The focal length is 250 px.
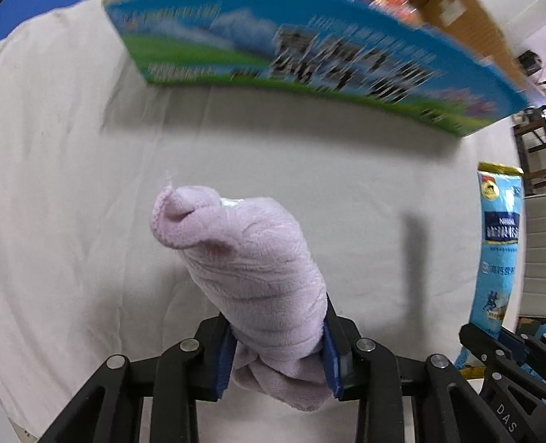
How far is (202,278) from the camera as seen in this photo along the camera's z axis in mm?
79

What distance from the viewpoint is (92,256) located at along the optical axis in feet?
0.505

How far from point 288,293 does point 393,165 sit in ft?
0.532

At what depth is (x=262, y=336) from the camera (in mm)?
83

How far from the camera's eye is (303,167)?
0.590 ft

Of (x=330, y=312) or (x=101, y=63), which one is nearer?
(x=330, y=312)

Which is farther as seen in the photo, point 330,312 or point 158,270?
point 158,270

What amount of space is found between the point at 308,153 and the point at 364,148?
0.159 ft

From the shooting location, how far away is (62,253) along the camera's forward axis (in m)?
0.150

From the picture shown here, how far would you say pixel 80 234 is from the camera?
6.07 inches

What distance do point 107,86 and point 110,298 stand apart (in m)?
0.184

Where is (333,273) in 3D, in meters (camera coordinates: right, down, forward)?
(0.044, 0.037, 0.175)

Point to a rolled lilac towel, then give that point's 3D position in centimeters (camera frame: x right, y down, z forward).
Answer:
(249,264), at (-0.7, 1.3, 7.5)

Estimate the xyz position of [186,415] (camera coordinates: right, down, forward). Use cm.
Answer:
(-2.2, 4.8, 4.6)

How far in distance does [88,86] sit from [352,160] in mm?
252

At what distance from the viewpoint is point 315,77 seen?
0.165m

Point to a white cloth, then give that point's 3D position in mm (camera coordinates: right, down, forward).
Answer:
(68,199), at (-167, -20, 155)

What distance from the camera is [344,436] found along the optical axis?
0.531 ft

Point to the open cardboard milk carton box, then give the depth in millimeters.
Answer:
(314, 59), 147 millimeters

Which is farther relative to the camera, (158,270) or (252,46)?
(158,270)
